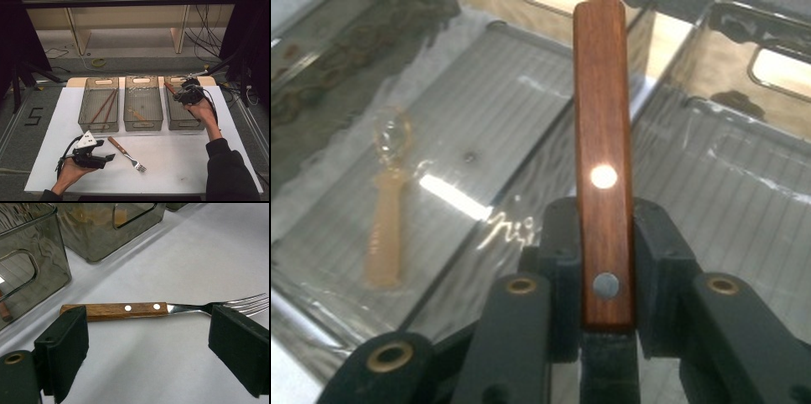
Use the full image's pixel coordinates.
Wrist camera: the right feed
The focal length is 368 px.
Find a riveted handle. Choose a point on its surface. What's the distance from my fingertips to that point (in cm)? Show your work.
Where the fingertips would meet: pixel (598, 223), depth ≈ 11.2 cm
Riveted handle: pixel (601, 127), depth ≈ 8.9 cm
Forward = object depth - fingertip depth = 8.9 - 11.2 = -2.3 cm
Right of the fingertips ≈ -0.1 cm
Down from the fingertips ≈ -2.5 cm
Total distance = sqrt(forward^2 + right^2 + down^2) = sqrt((-2.3)^2 + (-0.1)^2 + (-2.5)^2) = 3.4 cm
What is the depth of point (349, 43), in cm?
24.8
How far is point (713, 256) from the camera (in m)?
0.219
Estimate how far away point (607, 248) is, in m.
0.085
